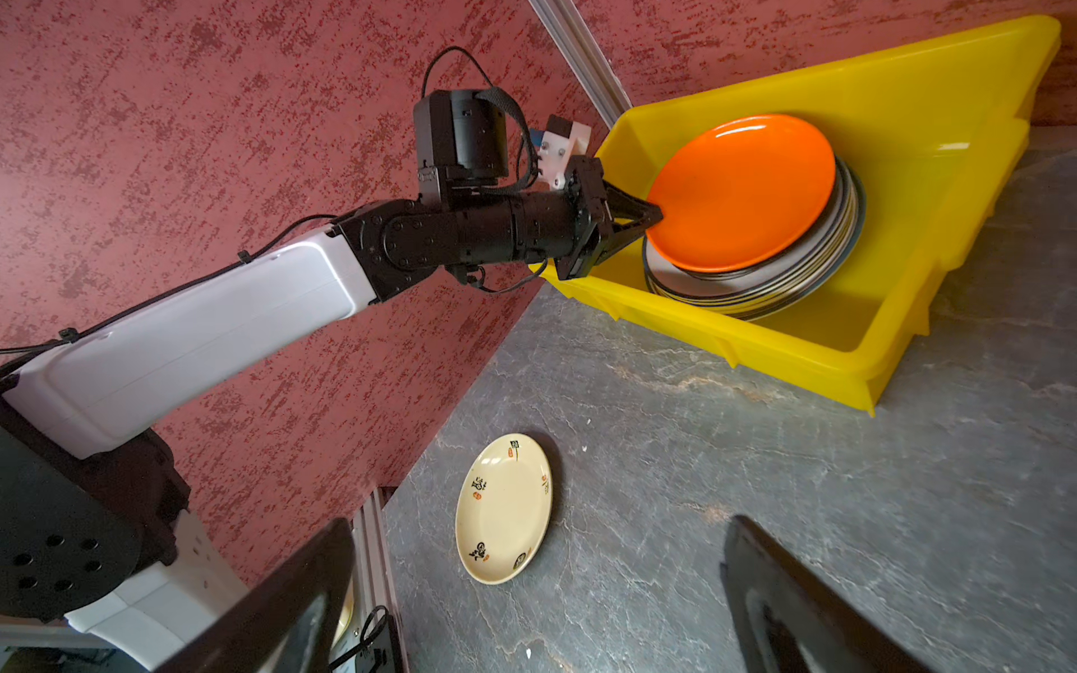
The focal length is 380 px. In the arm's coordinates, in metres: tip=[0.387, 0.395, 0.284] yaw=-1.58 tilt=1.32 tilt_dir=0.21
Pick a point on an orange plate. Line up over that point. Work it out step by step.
Orange plate: at (741, 192)
Where the gripper would land: (797, 645)
Gap right in the picture ≈ 0.109 m (as if seen from straight overhead; perspective puts the point's pixel left of the landing spot)
Gap up in the picture ≈ 0.303 m
Picture right, in the arm's axes = (cos(yaw), sin(yaw)) = (cos(-1.58), sin(-1.58)) = (-0.009, -1.000)
Picture up, in the arm's axes = (-sin(yaw), cos(yaw)) = (1.000, -0.009)
Move = gap right · picture right + gap up · picture up = 0.109 · (-0.009, -1.000) + 0.303 · (1.000, -0.009) = (0.302, -0.112) m
Goal = tip + move = (0.387, 0.395) + (0.302, -0.112) = (0.689, 0.283) m
Length of the move = √(0.302² + (-0.112)²) = 0.322 m
Lined up already (within 0.02 m)? 0.322 ≥ 0.02, so no
